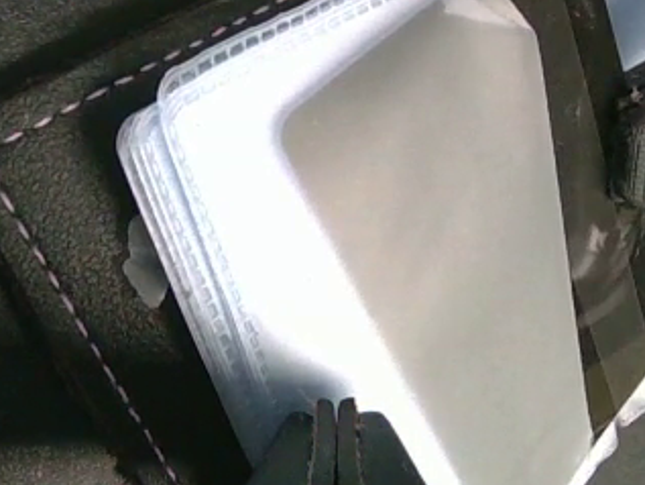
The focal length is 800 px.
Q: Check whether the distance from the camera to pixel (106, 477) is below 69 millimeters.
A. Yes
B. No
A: B.
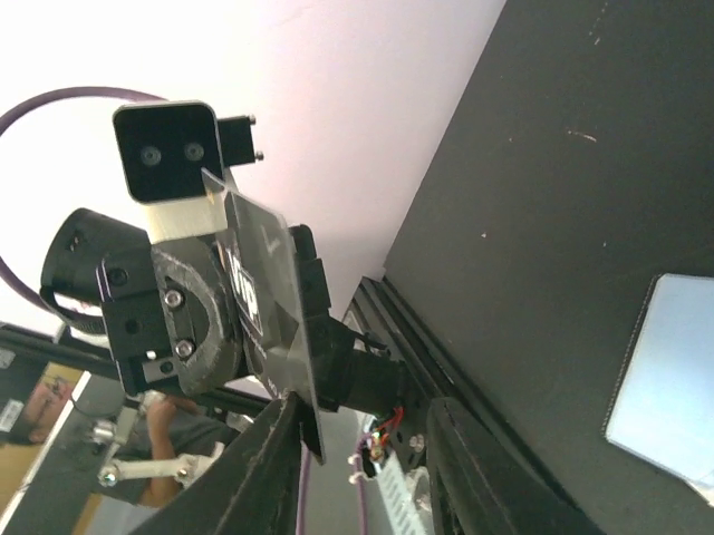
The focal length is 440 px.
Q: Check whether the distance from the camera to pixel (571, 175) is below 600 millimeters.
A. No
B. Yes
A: B.
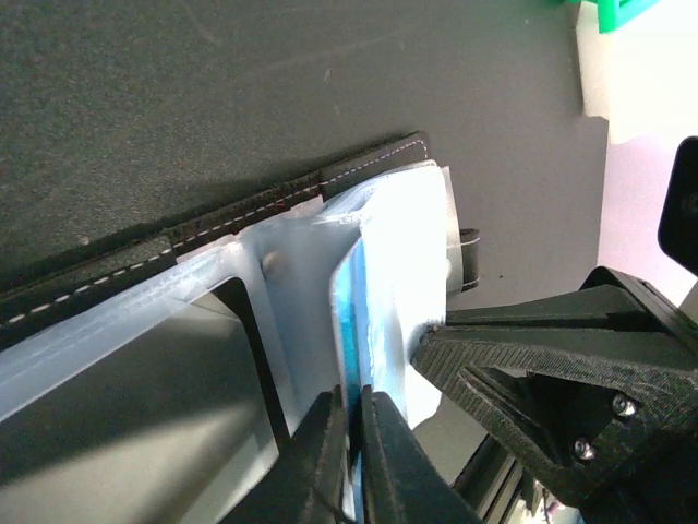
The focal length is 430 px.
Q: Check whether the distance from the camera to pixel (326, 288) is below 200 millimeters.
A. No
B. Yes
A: B.
